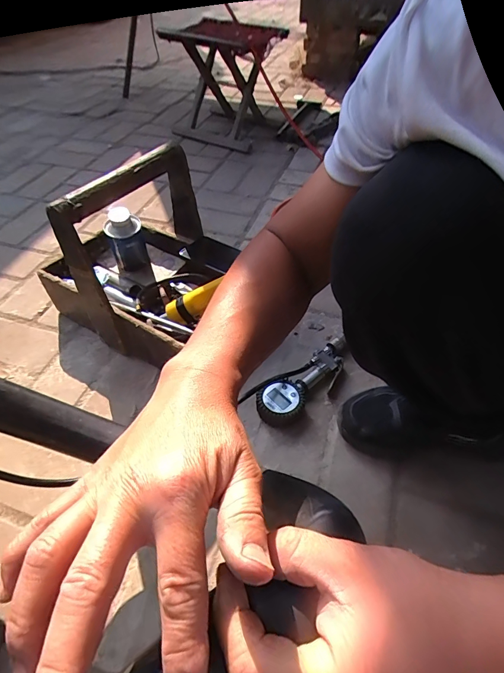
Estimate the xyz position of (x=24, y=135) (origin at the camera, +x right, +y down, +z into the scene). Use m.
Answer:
(-0.749, -0.663, 1.217)

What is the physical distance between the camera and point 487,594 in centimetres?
17.4

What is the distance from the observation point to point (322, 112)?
144.2 cm

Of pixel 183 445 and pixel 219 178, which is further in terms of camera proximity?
pixel 219 178

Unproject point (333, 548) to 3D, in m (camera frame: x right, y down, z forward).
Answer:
(0.040, 0.104, 0.182)

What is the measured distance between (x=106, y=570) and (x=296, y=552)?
0.087 m

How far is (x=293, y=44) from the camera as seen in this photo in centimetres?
197.8

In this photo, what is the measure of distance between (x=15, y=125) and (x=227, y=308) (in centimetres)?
141.8

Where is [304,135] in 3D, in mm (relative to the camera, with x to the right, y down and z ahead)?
(178, -679, 1251)

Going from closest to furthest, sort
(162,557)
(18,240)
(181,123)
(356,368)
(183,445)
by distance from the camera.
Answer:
(162,557)
(183,445)
(356,368)
(18,240)
(181,123)

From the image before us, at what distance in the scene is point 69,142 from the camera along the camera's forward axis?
3.946ft

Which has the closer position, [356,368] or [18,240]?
[356,368]

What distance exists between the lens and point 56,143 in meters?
1.186

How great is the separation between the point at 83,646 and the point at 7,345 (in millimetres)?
672

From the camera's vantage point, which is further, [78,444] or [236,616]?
[78,444]

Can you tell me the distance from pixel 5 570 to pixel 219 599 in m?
0.107

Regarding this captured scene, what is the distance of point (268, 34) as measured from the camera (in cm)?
120.6

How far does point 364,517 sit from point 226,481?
14.81 inches

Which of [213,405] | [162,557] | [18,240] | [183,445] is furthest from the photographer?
[18,240]

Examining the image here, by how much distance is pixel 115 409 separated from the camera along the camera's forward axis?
0.595 metres

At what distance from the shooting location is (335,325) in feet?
2.325

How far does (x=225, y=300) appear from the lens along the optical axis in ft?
1.015

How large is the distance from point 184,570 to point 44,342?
0.640 m
